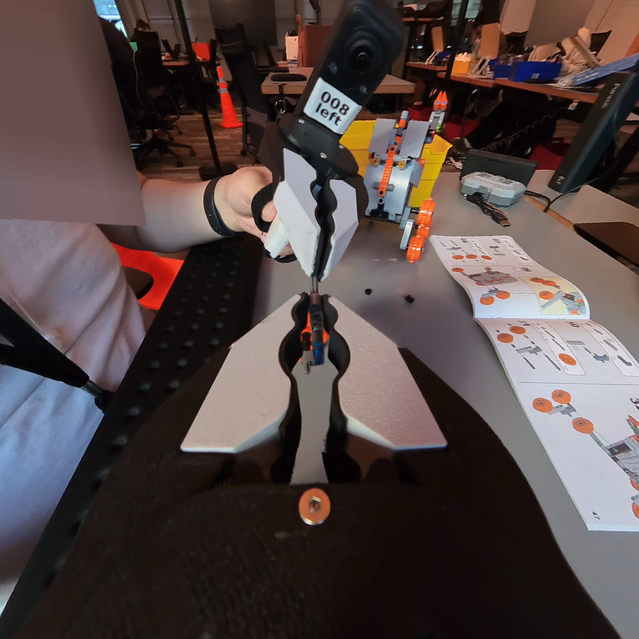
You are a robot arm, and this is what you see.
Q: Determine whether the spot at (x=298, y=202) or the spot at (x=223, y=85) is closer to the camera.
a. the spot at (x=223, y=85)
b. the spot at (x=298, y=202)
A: b
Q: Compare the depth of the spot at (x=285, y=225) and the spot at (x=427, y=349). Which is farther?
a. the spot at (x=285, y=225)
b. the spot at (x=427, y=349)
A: b
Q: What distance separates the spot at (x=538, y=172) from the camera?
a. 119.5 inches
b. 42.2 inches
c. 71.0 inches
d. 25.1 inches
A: d
